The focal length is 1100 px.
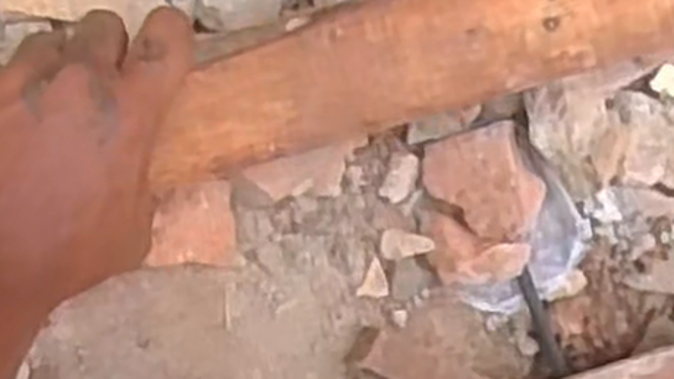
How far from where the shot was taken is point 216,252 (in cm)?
52.9

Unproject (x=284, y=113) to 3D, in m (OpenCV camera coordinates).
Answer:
(-0.021, -0.031, 0.450)

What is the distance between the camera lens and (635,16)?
49.1 cm

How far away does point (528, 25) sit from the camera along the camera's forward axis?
478 millimetres

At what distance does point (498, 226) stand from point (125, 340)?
0.192 m

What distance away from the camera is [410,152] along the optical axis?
0.570m

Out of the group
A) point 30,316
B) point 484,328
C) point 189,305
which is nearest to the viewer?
point 30,316

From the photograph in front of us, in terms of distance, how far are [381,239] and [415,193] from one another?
0.101ft

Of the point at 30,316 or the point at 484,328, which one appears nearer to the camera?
the point at 30,316

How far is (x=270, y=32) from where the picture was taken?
0.459 m

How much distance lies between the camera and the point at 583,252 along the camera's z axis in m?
0.587

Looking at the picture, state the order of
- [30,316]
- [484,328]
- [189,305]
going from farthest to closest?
[484,328] → [189,305] → [30,316]

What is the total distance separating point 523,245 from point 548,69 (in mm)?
111

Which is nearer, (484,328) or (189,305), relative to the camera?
(189,305)

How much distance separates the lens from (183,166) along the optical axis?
1.453 ft

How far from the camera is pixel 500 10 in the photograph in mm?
474

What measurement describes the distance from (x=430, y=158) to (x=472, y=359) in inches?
4.23

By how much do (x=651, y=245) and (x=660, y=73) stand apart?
90mm

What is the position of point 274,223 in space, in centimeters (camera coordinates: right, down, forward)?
(-3.1, 1.7, 55.1)

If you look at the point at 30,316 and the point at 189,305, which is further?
the point at 189,305

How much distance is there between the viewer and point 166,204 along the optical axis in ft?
1.675

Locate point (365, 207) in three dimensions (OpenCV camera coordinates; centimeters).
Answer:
(1.4, 0.9, 56.1)

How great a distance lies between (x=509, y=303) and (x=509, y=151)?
0.085 metres
